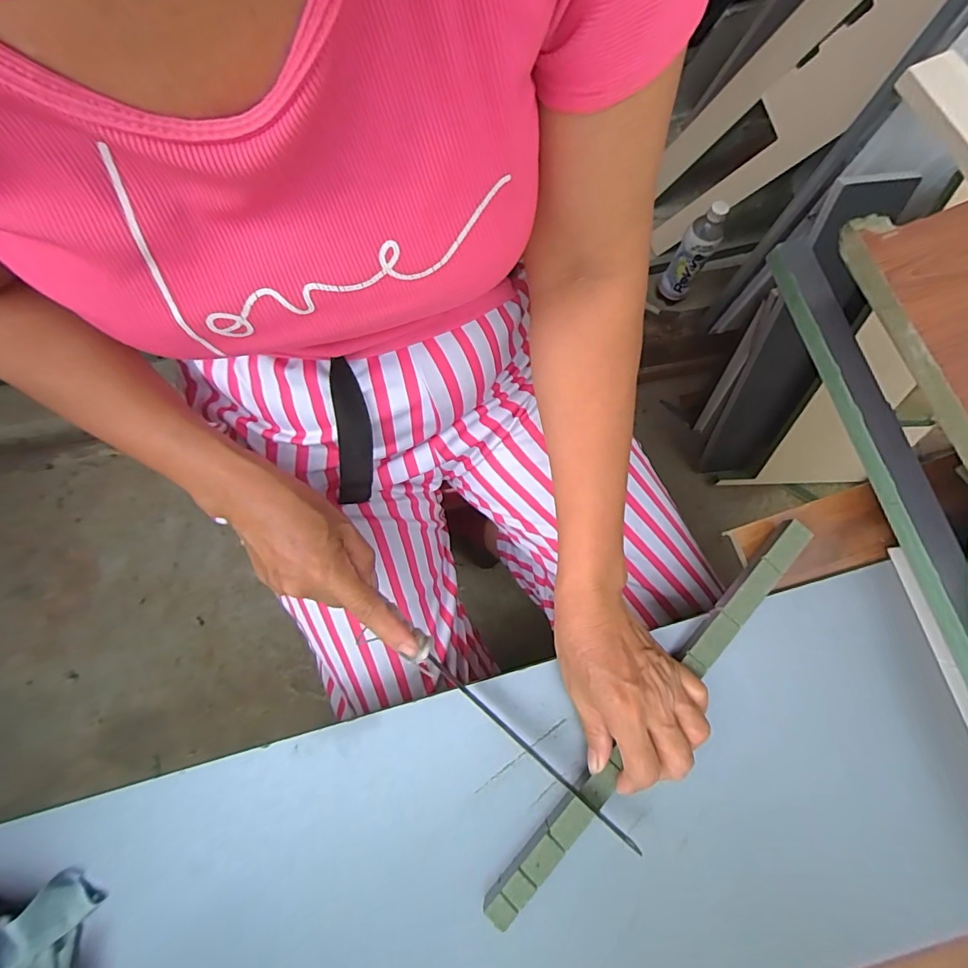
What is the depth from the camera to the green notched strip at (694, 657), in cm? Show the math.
Edge pixels: (803, 527), (490, 920)
Actual size across the view ≈ 34.6 cm
Apparent size = √((803 − 490)² + (920 − 527)²) = 502 px
Focal length ≈ 480 px
Depth = focal length × actual size / apparent size = 480 × 34.6 / 502 = 33.1 cm
